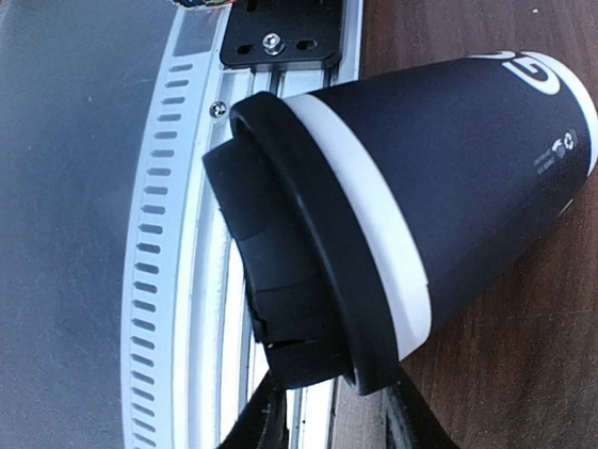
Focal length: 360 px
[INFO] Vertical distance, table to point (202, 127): 0.0 cm
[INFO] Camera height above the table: 16.7 cm
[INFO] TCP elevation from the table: 6.7 cm
